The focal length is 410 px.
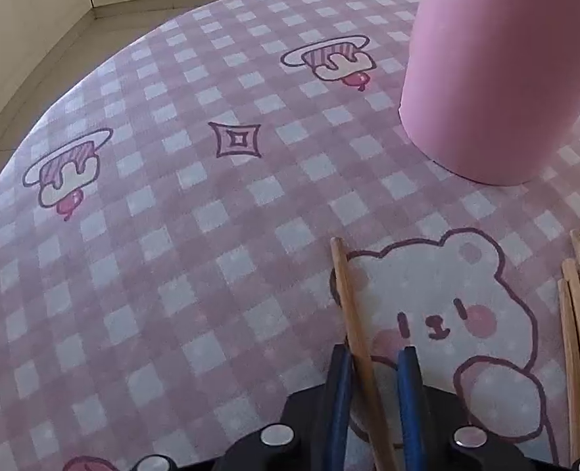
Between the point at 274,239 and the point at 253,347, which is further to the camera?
the point at 274,239

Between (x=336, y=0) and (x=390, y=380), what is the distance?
0.818 ft

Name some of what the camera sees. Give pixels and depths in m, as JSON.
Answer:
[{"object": "single wooden chopstick", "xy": [364, 352], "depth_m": 0.124}, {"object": "pink checked cloth", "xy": [161, 221], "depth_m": 0.157}]

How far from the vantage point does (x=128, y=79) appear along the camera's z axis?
214 mm

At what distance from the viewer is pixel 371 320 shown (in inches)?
5.13

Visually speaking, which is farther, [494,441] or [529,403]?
[529,403]

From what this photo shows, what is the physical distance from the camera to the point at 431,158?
16.7cm

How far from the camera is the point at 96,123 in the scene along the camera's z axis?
0.638 feet

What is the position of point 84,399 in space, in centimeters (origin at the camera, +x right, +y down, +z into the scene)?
(-7.4, 5.4, 12.0)

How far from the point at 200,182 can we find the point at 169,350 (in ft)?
0.231

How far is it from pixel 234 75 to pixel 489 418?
197 mm

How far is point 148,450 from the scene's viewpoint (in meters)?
0.111

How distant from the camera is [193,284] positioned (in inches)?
5.57

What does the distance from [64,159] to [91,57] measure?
1.712m

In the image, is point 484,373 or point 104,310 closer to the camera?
point 484,373

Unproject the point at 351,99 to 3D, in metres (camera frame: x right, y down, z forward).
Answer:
(0.028, -0.067, 0.190)

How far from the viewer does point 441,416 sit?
0.263ft

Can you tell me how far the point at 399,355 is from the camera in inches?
4.51
